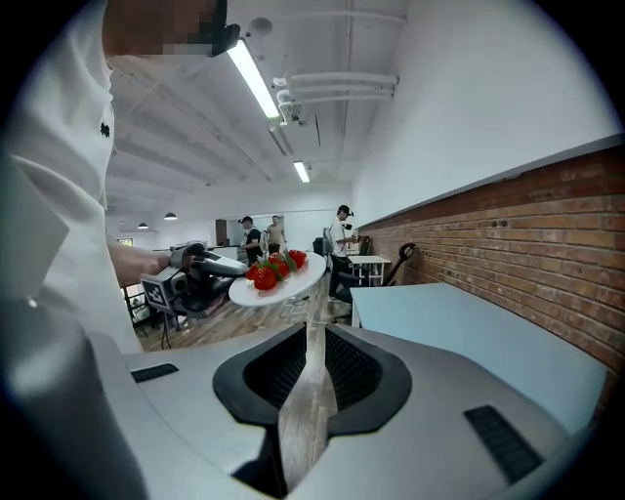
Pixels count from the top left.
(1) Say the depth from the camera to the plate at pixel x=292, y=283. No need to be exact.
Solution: 21 centimetres
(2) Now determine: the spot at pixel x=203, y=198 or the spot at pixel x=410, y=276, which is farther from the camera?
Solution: the spot at pixel x=203, y=198
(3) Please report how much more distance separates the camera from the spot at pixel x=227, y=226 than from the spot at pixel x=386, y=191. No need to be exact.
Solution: 319 centimetres
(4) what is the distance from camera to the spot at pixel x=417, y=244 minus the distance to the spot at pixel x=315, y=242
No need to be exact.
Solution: -301 centimetres
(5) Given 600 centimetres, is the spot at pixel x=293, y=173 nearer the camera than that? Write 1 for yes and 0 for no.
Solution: 1
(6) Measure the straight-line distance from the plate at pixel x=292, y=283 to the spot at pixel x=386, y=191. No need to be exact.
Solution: 203 centimetres
